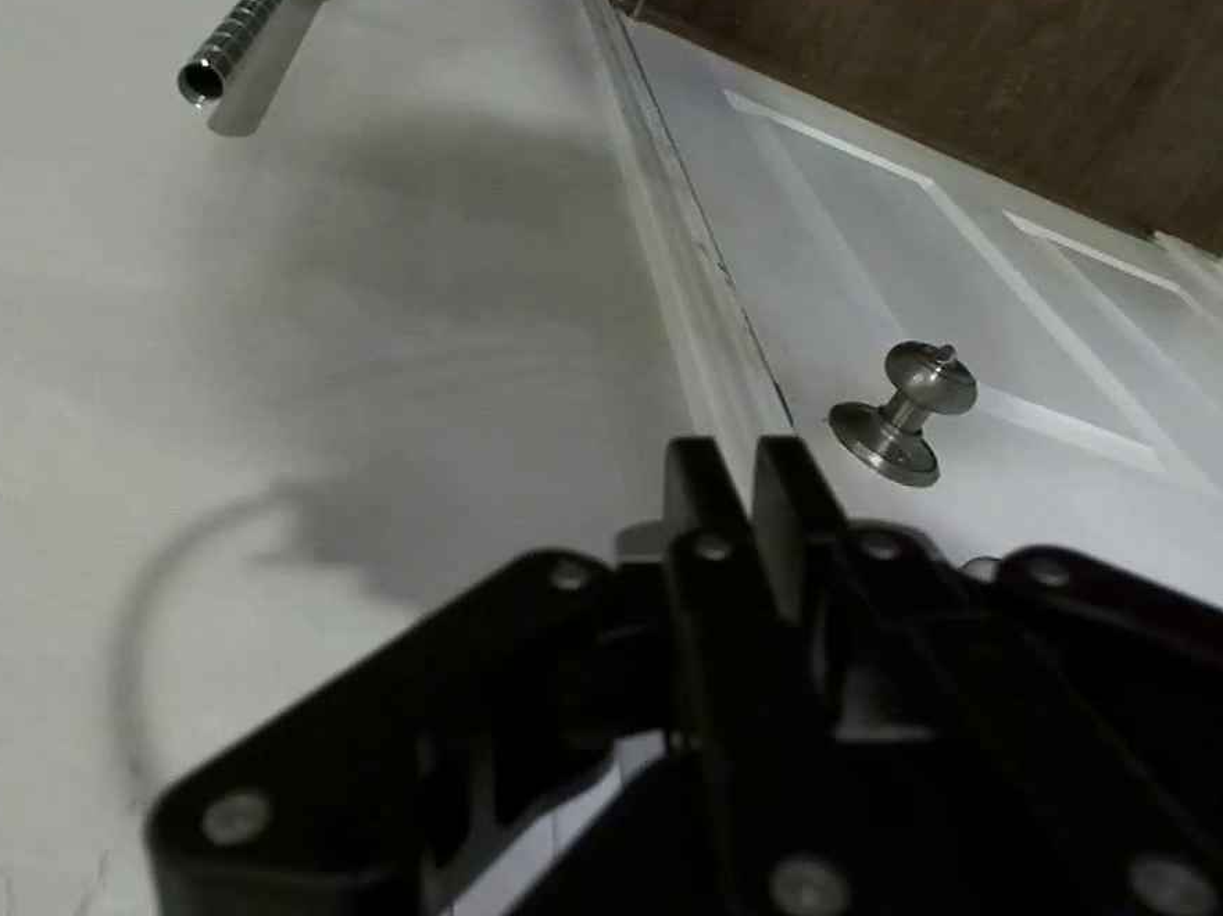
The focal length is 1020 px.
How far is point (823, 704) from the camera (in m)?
0.093
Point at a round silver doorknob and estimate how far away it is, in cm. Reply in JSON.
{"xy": [904, 417], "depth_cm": 56.1}
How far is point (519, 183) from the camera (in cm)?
66.5
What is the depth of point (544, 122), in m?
0.792
